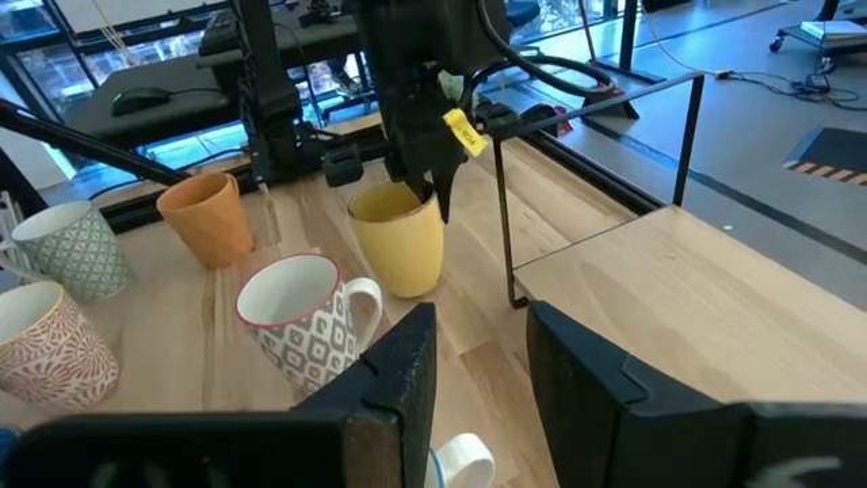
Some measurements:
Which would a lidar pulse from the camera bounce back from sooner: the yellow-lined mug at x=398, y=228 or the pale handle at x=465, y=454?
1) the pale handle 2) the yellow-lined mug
1
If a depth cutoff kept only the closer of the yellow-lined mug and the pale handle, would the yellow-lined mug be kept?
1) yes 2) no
2
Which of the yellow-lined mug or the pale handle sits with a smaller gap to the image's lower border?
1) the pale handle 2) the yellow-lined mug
1
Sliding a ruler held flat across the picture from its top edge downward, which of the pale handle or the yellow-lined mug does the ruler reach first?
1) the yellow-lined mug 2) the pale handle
1
